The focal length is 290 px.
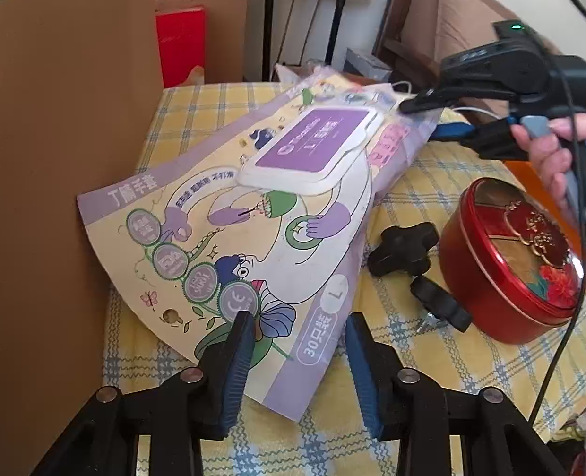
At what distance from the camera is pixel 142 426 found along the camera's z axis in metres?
0.060

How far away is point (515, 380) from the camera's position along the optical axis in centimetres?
12.0

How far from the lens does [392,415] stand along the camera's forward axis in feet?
0.209

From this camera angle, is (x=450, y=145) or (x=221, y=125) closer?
(x=221, y=125)

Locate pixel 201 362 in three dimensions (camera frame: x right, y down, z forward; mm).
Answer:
(-30, 40, 84)

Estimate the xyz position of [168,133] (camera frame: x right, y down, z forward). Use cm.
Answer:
(-10.8, -9.1, 22.3)

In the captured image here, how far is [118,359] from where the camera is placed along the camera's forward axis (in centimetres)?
10.9

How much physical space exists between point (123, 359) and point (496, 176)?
35.9cm

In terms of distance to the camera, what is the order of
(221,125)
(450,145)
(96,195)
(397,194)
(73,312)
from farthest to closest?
(450,145), (221,125), (397,194), (96,195), (73,312)

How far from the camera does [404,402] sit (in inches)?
2.66

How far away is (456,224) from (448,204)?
0.068 metres

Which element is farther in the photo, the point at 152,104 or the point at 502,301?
the point at 152,104

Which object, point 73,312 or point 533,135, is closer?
point 73,312

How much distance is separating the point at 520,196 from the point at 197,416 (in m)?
0.216

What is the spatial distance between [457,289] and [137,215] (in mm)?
179

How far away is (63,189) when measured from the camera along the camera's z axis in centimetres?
8.6

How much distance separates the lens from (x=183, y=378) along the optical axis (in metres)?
0.073

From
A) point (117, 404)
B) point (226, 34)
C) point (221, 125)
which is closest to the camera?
point (117, 404)

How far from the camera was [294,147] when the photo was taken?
0.613 ft

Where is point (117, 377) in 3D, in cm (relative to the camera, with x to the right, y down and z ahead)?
(-8.0, 6.3, 10.4)

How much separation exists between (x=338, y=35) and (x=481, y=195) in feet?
3.387

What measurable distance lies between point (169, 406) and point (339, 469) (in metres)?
0.081

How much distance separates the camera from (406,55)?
689 millimetres
